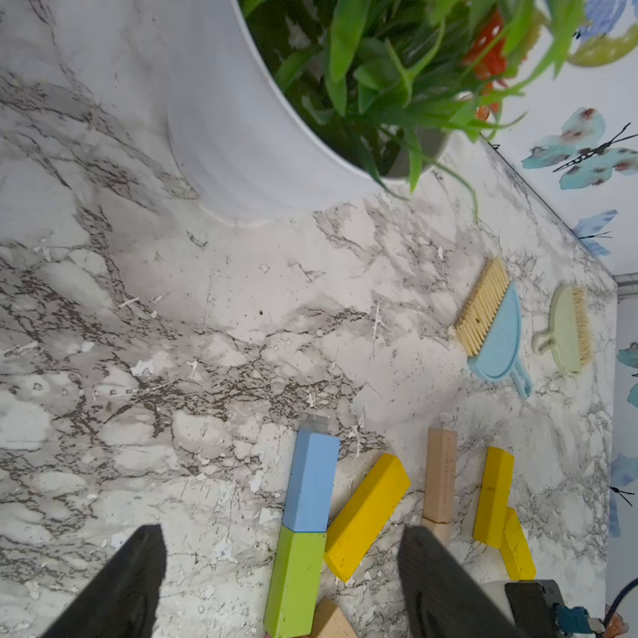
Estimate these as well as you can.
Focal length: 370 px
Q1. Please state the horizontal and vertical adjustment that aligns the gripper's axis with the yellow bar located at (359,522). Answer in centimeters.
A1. Right 5.9 cm and down 15.1 cm.

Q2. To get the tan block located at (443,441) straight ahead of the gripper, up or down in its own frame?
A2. Down.

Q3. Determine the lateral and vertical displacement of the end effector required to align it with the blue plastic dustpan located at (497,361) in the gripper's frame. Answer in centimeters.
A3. Right 24.4 cm and down 12.3 cm.

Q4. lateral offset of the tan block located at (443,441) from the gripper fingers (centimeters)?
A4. Right 15.0 cm.

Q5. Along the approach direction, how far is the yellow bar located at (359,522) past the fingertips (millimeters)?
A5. Approximately 120 mm.

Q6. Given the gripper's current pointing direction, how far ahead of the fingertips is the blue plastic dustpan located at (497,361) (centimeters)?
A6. Approximately 28.9 cm.

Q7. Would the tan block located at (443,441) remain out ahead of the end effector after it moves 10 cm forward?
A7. Yes.

